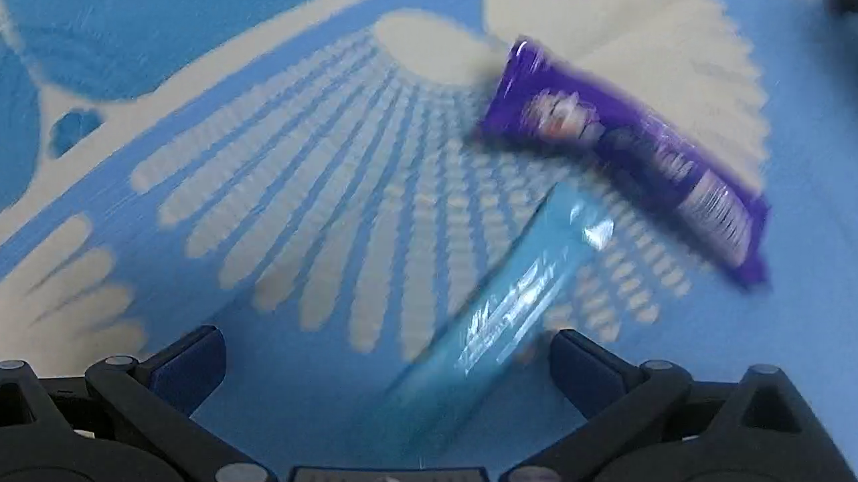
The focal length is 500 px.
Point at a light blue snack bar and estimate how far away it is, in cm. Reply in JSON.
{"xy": [499, 320], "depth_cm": 13.6}
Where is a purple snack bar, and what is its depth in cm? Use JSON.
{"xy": [626, 160], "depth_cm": 14.2}
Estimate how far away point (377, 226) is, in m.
0.149
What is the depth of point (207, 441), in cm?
6.8
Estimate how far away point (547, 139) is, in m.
0.150
